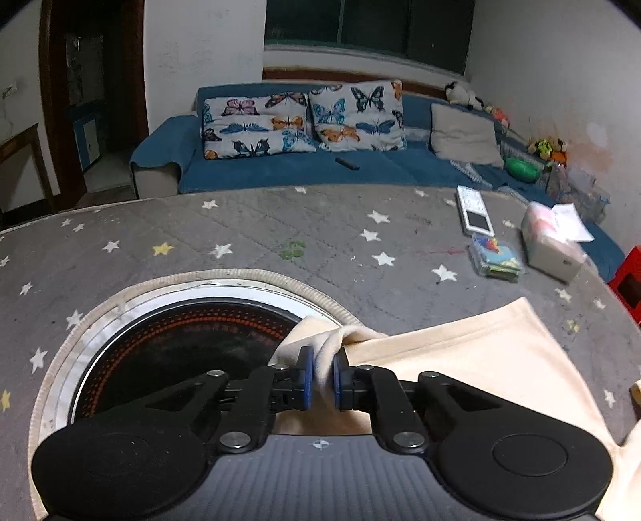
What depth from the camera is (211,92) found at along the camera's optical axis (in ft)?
4.716

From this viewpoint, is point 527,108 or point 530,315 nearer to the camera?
point 530,315

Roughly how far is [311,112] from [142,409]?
1.871 meters

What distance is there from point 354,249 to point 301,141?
4.471ft

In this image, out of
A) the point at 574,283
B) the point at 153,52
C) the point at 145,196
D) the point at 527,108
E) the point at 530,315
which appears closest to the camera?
the point at 530,315

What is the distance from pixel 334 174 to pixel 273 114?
611 mm

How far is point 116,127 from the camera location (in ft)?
7.984

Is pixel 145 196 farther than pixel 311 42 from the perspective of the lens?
No

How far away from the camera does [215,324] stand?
0.242 metres

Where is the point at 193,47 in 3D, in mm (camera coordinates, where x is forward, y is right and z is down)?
(1287, -799, -1446)

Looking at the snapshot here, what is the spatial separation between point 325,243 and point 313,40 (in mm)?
2588

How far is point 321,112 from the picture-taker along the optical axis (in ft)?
5.190

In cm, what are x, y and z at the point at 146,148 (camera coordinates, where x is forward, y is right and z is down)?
(99.4, -73.6, -55.4)

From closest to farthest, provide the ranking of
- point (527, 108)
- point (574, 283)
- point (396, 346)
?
point (396, 346) → point (574, 283) → point (527, 108)

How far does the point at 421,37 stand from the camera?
2.037 metres

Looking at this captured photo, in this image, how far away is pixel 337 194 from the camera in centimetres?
43.3

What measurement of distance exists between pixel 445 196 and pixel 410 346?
0.359m

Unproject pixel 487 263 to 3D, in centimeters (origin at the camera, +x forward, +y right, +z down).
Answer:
(31.5, 19.6, -2.0)

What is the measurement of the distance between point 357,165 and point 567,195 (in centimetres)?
142.6

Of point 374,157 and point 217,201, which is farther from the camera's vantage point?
point 374,157

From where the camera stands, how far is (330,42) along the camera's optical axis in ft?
6.506

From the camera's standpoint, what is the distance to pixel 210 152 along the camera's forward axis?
1.358 metres

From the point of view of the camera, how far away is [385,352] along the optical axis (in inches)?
8.05
